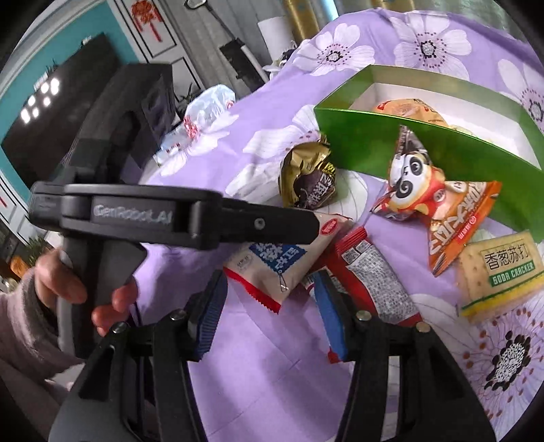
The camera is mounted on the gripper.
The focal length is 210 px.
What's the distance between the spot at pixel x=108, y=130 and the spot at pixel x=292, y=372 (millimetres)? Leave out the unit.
172

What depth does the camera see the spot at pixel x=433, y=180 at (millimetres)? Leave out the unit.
99

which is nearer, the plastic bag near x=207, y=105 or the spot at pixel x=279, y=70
spot at pixel x=279, y=70

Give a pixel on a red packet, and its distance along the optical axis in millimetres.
x=367, y=272, 125 mm

